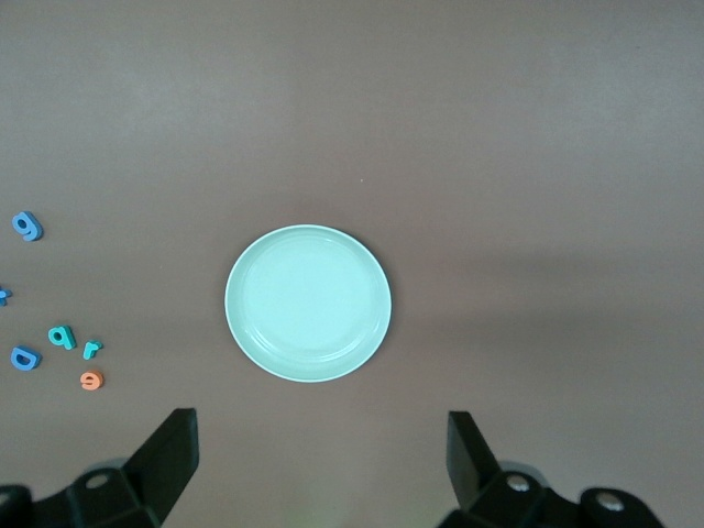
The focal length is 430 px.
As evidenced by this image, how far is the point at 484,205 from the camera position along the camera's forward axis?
1.639 feet

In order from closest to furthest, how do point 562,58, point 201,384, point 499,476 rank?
point 499,476, point 562,58, point 201,384

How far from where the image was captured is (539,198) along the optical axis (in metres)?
0.50

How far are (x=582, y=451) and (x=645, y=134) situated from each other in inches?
16.38

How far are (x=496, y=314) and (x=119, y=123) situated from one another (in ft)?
1.65

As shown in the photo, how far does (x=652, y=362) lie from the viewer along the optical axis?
0.54 meters

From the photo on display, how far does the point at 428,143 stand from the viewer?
1.589 feet

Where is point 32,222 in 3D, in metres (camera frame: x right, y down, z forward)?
(-0.388, -0.052, 0.507)

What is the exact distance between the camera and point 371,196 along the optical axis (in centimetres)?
50.0

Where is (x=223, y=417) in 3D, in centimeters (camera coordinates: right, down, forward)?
(-17.8, 20.7, 57.7)

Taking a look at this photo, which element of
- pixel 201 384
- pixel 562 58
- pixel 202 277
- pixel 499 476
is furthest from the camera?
pixel 201 384

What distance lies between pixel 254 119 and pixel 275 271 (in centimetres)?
17.8

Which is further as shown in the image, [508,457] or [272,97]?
[508,457]

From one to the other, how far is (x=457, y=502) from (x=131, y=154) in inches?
24.77

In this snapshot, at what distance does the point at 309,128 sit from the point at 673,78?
40.5cm

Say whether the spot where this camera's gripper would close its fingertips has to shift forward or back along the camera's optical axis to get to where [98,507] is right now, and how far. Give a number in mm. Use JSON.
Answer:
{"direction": "back", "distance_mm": 67}

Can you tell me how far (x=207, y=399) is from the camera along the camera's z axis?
0.57 metres

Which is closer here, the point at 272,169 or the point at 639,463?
the point at 272,169

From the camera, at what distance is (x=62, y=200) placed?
1.668 ft

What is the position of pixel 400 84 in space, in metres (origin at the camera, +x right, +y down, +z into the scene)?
(0.051, -0.201, 0.470)

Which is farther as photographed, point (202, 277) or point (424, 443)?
point (424, 443)

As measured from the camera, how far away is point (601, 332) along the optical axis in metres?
0.54

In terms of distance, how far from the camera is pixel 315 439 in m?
0.58

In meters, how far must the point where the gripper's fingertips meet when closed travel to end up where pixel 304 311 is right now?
0.37

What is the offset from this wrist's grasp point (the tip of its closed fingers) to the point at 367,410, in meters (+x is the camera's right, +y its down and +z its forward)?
(0.029, 0.135, 0.405)

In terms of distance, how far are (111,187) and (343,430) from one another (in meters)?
0.43

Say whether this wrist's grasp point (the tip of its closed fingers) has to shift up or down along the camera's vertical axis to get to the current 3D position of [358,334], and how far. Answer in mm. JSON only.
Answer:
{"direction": "down", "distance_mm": 27}
